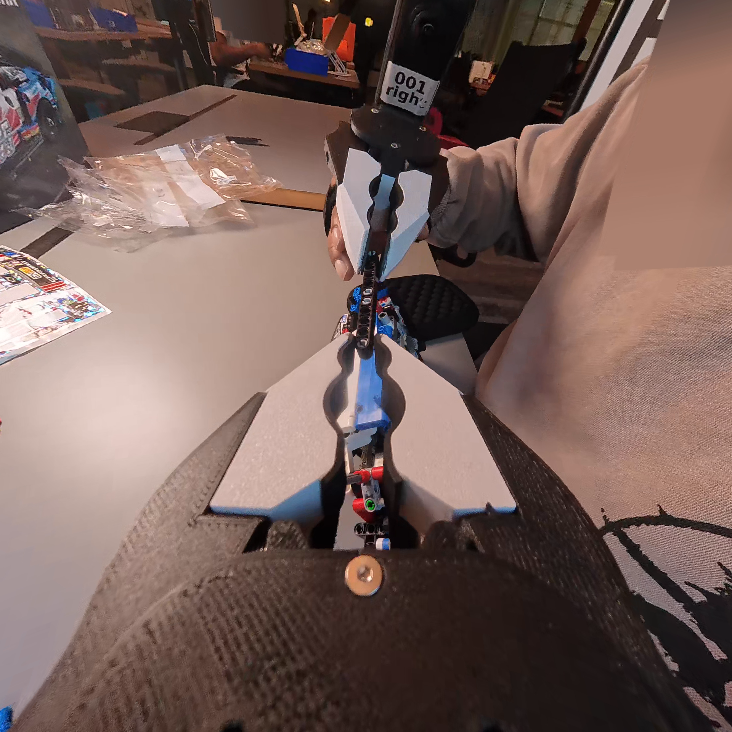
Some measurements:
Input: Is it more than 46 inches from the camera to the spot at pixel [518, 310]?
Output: yes
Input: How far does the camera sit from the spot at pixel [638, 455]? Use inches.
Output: 7
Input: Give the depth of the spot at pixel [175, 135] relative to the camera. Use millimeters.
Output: 778
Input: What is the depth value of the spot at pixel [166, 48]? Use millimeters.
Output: 2963
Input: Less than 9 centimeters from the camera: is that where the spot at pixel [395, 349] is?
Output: no
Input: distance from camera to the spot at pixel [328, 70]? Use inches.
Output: 92
